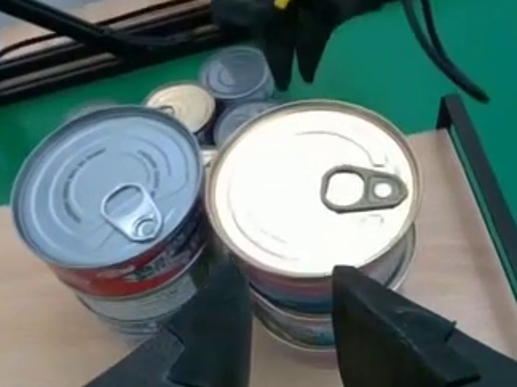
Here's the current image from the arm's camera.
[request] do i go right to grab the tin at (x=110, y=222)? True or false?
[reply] False.
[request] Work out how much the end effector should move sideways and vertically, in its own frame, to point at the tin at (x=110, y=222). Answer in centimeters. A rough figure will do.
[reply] Move the gripper 7 centimeters to the left and 3 centimeters down.
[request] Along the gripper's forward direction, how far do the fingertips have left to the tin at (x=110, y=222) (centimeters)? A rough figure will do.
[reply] About 10 centimeters, forward only.
